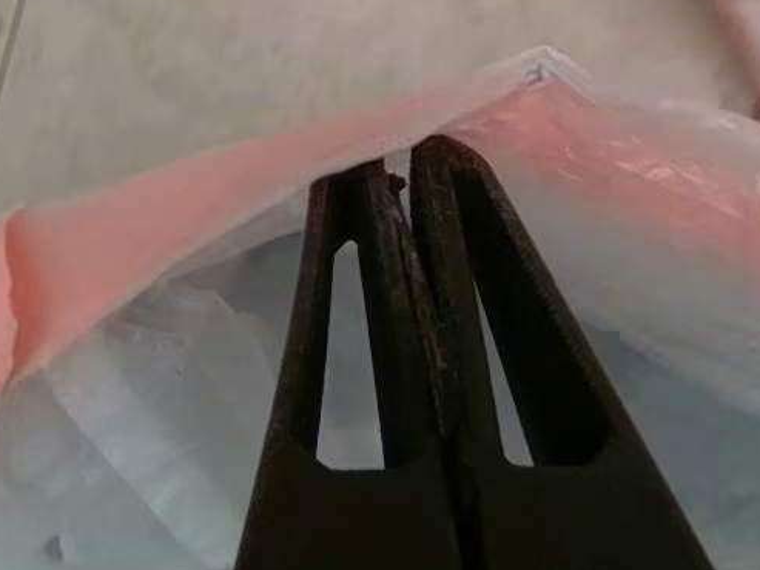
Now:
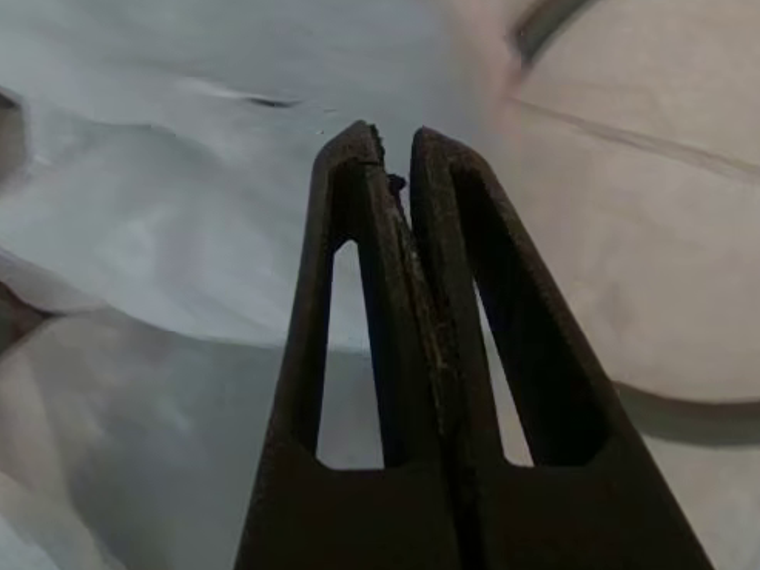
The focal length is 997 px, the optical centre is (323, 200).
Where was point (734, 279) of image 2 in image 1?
out of view
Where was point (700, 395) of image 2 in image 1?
out of view
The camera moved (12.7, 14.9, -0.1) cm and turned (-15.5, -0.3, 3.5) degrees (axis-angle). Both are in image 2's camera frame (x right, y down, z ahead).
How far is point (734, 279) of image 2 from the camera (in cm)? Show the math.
Same point in image 1: out of view, so can't triangulate
Depth by eye: about 46.9 cm
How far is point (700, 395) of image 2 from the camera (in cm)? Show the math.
Same point in image 1: out of view, so can't triangulate
Depth by eye: about 49.2 cm
